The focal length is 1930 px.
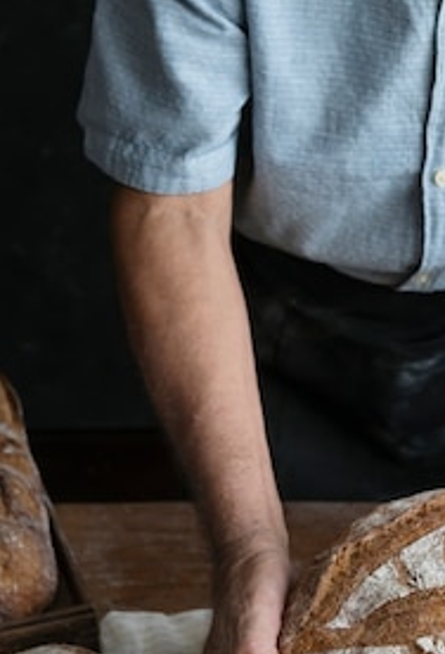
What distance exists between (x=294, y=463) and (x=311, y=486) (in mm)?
40

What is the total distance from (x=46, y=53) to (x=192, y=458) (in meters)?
1.69

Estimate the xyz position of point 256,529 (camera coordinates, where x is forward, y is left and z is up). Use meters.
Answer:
(2.03, -0.04, -0.21)

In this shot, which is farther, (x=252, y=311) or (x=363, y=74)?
(x=252, y=311)

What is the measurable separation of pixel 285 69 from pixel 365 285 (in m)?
0.41

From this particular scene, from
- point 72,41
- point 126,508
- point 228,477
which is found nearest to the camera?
point 228,477

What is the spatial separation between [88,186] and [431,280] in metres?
1.47

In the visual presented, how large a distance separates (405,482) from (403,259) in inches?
16.8

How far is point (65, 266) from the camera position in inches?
151

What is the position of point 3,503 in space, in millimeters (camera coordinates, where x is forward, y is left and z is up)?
(2136, 241, -194)

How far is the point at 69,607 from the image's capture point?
2.07 metres

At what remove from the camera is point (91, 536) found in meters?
2.43

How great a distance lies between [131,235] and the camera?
2.23 m

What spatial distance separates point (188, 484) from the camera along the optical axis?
2184 mm

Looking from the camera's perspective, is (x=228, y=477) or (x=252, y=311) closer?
(x=228, y=477)

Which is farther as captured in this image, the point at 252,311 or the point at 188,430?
the point at 252,311

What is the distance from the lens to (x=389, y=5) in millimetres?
2155

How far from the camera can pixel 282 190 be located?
2.31 meters

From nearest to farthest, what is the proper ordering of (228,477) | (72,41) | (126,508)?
(228,477) < (126,508) < (72,41)

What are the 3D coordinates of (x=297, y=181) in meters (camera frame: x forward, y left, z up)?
(2.28, -0.09, 0.17)

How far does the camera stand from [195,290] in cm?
219

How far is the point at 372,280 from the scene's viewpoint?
2.47m

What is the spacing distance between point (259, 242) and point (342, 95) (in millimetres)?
379
